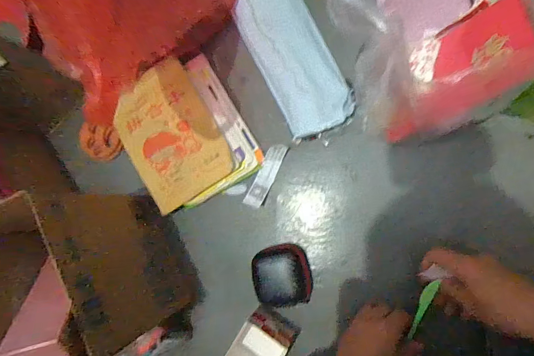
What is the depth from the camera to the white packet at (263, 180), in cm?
44.0
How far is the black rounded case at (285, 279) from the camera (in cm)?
43.1
